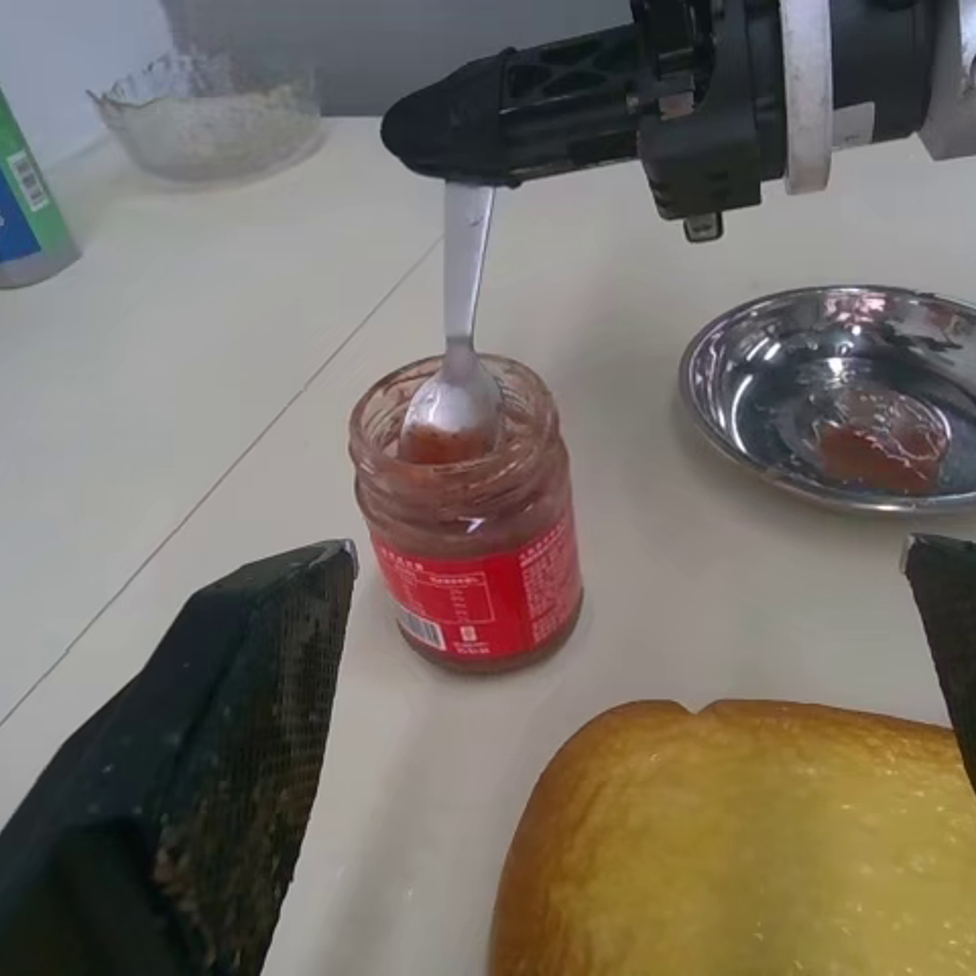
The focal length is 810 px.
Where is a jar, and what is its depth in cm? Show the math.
Location: (468, 519)
Edge pixels: (369, 528), (570, 500)
Size in the image = sqrt((570 - 369)^2 + (528 - 500)^2) = 203 px
Physical size: about 5.4 cm
Distance = focal length * physical size / size in the image = 810 * 5.4 / 203 = 21.5 cm
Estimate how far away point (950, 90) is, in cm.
18.0
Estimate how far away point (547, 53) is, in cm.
20.7
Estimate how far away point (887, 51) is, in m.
0.181
